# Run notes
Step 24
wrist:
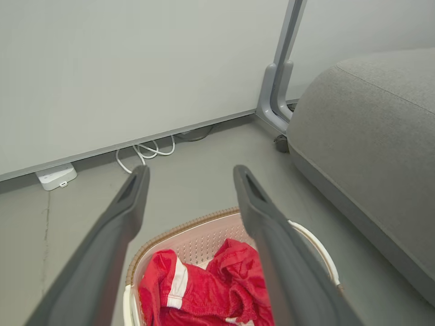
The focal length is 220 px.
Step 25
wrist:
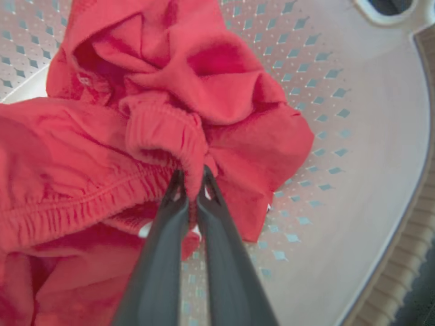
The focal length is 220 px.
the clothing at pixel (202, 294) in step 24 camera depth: 14.5 inches.
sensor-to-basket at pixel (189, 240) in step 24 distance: 16.1 inches.
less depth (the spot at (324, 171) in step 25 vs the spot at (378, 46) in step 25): The spot at (378, 46) in step 25.
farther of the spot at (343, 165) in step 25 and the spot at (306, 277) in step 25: The spot at (343, 165) in step 25.
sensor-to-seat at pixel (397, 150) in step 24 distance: 15.7 inches.
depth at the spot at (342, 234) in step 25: 4.4 inches.
